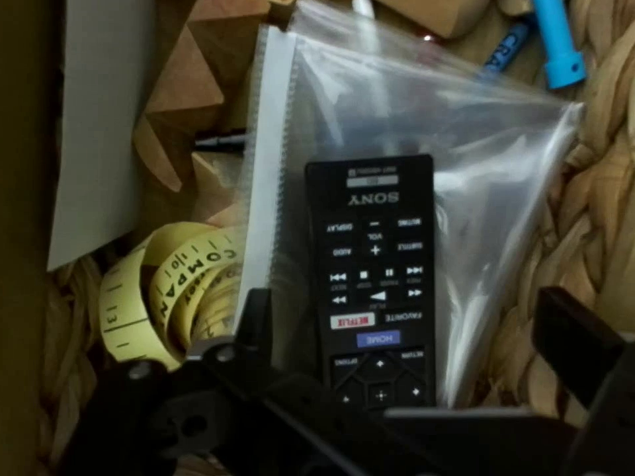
I'd like the distance from the camera to the spot at <425, 99>. (Unit: centimetres) Round it. Digits only.
Answer:
18
At what distance from the camera does the spot at <413, 227> appear in centimetres? Round it. Digits only.
Answer:
17
Could you estimate how far the spot at <127, 97> is from the camera in centimetres? Round it. Digits only.
Answer:
16
From the camera, how far is the spot at <608, 342> in centimetres? Round it. Digits only.
Answer:
12
Report the depth value at the spot at <251, 335>. (Unit: centimetres) Round it. Digits only.
Answer:
13
Is the spot at <128, 27> further back in the scene than the spot at <114, 249>?
Answer:
No.
I want to know how far the spot at <127, 97> is from the spot at <425, 99>. (Unit: centimetres) Round it. Digits only.
Answer:
10
